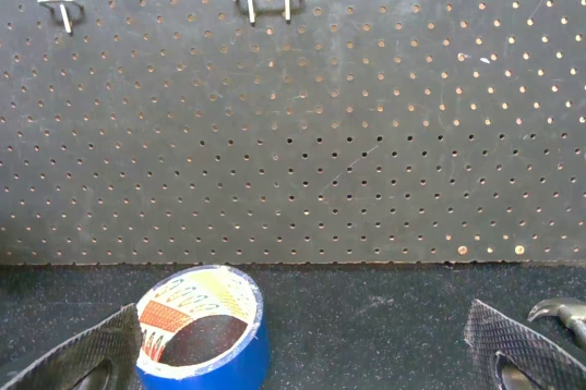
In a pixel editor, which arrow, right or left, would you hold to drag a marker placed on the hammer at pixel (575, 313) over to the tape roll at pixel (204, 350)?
left

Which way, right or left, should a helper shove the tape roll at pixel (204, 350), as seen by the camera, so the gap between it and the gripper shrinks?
right

